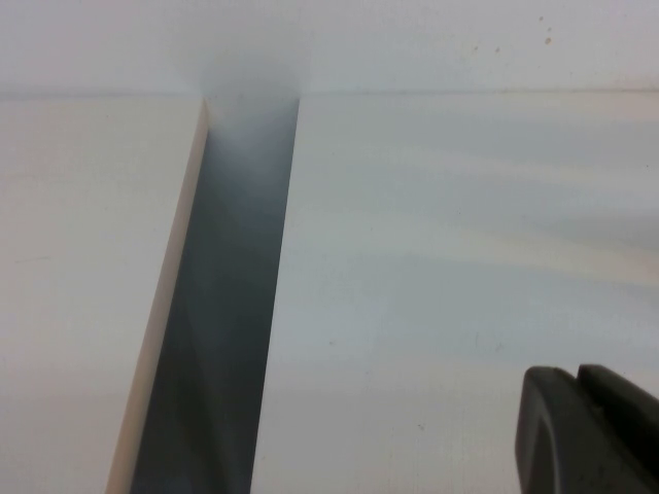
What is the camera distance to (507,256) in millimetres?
379

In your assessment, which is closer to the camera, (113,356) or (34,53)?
(113,356)

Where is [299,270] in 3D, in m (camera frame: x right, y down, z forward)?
(-0.016, 0.005, 0.371)

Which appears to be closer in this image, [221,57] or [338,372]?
[338,372]

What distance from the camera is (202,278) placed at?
0.69m

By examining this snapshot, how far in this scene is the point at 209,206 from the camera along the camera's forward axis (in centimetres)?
62.4

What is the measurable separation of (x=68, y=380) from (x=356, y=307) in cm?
15.2

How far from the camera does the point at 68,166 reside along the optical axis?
1.528 feet

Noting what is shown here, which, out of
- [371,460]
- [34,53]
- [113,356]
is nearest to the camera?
[371,460]

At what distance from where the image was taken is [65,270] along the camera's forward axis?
1.238 ft

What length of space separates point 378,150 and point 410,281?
0.492ft

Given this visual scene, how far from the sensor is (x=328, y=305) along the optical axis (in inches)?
13.67

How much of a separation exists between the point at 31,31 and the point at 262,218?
0.26 metres

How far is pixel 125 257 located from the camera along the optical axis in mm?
385

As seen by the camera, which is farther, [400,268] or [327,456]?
[400,268]

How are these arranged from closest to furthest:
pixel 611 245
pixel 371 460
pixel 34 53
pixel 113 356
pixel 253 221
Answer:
pixel 371 460 < pixel 113 356 < pixel 611 245 < pixel 34 53 < pixel 253 221

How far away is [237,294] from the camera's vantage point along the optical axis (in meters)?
0.70

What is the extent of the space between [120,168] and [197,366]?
0.35 metres

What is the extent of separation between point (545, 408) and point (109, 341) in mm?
281

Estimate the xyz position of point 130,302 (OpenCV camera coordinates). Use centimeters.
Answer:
(-11.1, 2.3, 35.6)

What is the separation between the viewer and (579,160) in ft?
1.53

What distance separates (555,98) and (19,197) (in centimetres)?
43.5

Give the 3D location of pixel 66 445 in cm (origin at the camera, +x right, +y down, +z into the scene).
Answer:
(-11.8, 8.4, 28.6)
